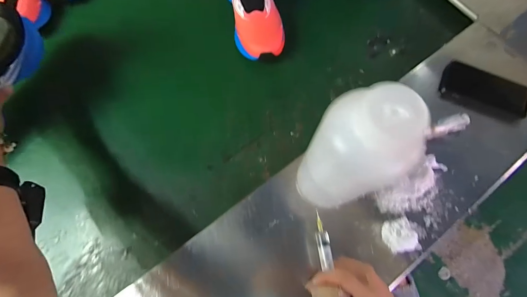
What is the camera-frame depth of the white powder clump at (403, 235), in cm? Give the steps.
Edges: (382, 240), (416, 231)
Actual size across the line of sight ~ 5.3 cm
Apparent size = sqrt((416 - 382)**2 + (240 - 231)**2) = 35 px
Focal length ~ 270 px
Distance from the camera = focal length * actual size / apparent size = 270 * 5.3 / 35 = 40.9 cm
